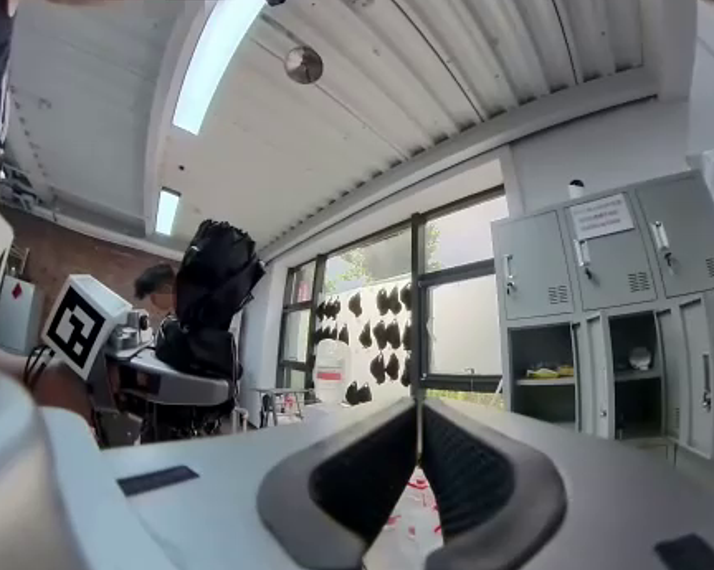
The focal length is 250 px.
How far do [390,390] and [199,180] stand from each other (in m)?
3.04

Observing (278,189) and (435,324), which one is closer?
(435,324)

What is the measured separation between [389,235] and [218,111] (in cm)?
196.0

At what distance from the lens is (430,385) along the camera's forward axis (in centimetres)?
183.4

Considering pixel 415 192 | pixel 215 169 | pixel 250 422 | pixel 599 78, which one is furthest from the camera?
pixel 250 422

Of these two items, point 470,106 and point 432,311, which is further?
point 432,311

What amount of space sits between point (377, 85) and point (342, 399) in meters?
2.40

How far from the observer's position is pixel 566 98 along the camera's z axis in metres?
1.02

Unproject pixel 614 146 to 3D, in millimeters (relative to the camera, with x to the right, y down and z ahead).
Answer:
(1507, -858, 868)

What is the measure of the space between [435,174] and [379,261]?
1121 millimetres

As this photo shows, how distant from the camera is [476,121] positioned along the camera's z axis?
5.010 feet

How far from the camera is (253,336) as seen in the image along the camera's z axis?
13.621 feet

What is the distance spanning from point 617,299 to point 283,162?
266.6 centimetres

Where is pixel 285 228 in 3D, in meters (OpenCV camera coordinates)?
(-1.050, -0.794, 3.598)

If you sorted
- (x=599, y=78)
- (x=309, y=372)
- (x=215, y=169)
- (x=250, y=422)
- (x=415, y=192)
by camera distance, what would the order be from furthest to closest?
(x=250, y=422)
(x=309, y=372)
(x=215, y=169)
(x=415, y=192)
(x=599, y=78)

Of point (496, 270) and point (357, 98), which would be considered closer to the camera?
point (496, 270)

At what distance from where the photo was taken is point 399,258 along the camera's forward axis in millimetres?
2466

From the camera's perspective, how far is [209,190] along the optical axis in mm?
2806

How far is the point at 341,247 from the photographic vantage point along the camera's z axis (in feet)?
10.71

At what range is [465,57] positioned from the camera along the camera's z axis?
1.09 metres

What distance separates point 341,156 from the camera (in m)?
2.13

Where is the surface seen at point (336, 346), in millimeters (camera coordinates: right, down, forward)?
(-177, 503, 2071)

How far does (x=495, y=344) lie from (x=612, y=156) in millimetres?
1496
